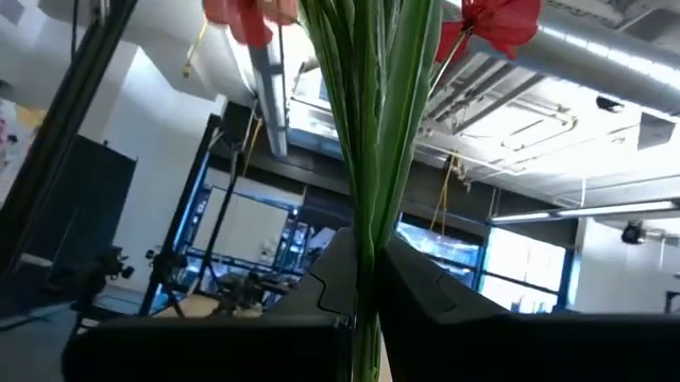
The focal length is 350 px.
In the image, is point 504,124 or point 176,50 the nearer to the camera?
point 504,124

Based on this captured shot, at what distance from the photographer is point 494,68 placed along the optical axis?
9.006 ft

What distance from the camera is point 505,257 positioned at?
4983 millimetres

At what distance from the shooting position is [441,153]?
4770mm

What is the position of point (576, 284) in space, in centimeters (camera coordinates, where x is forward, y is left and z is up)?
(459.2, -321.4, -132.2)

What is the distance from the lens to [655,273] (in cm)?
442.1

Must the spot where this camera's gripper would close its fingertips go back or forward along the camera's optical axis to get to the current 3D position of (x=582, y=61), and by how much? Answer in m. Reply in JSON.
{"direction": "forward", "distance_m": 1.731}

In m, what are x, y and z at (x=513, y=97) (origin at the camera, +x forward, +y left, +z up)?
(2.958, -1.519, 0.775)

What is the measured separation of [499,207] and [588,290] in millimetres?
1528

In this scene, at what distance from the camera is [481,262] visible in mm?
4987

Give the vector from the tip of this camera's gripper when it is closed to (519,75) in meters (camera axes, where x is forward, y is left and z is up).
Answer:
(2.666, -1.460, 0.919)

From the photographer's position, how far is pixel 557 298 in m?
4.841

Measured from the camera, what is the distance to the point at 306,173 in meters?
4.898

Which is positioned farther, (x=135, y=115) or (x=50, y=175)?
(x=135, y=115)

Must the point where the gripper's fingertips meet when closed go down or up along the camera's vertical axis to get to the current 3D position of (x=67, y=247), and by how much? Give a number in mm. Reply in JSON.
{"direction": "down", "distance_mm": 531}

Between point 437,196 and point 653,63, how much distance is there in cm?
341.3

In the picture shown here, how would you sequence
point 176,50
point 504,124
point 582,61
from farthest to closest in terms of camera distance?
1. point 176,50
2. point 504,124
3. point 582,61

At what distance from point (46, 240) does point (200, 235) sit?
137.3 cm

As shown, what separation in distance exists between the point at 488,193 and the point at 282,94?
3.754 m

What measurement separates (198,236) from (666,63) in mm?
4090

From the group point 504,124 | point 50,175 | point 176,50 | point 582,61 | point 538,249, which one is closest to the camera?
point 50,175

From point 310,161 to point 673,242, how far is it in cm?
496.4

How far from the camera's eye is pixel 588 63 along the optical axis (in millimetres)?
1842

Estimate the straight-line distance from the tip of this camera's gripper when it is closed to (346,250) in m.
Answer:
0.024

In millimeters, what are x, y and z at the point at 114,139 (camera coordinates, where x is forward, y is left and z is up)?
(4031, 2631, 558)

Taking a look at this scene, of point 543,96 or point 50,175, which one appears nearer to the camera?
point 50,175

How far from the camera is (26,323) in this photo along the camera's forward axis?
3015 mm
